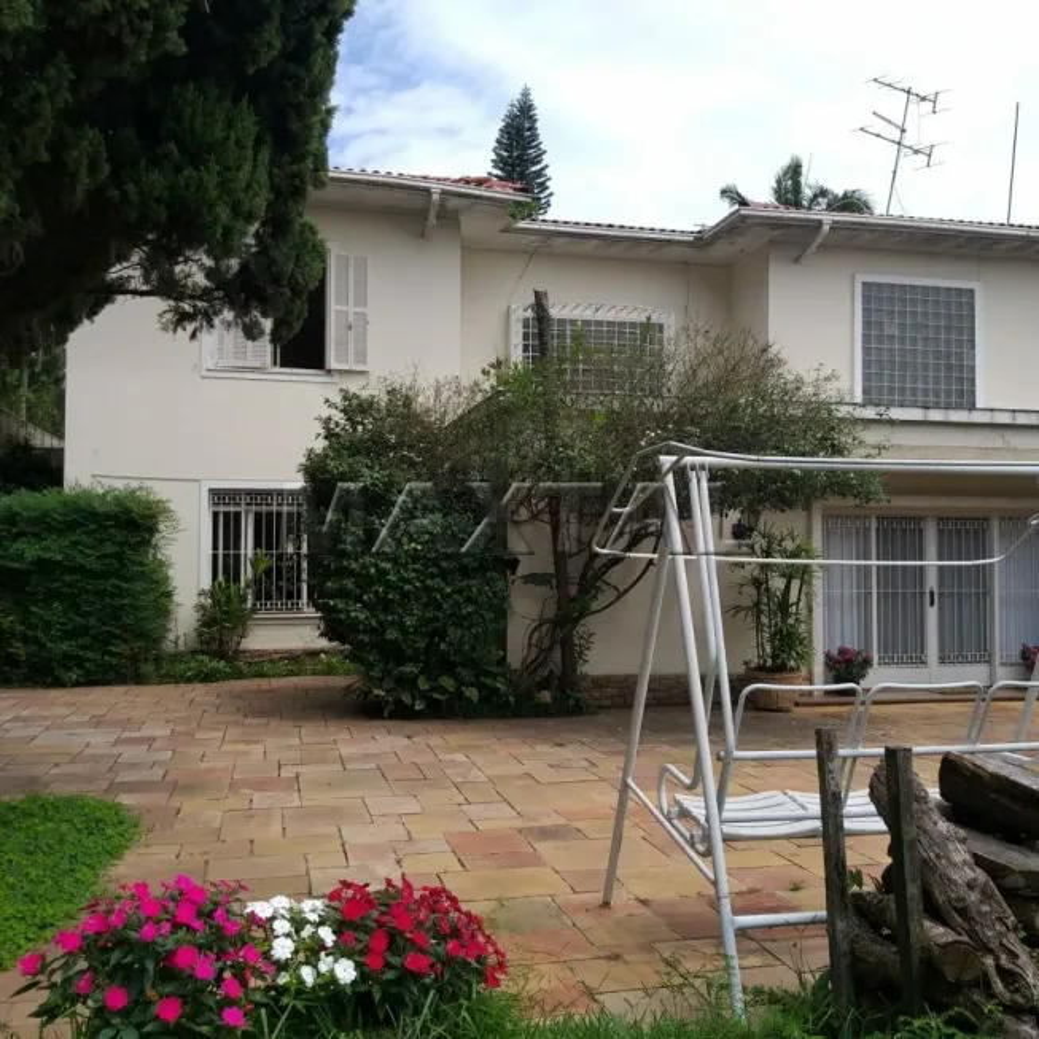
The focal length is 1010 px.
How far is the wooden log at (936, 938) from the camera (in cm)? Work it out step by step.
Opposite edges: (853, 891), (981, 980)
Actual size ≈ 45.5 cm
Size in the image = √((981 − 853)² + (980 − 891)²) = 156 px
Depth = focal length × actual size ÷ size in the image = 1010 × 45.5 ÷ 156 = 294.6 cm
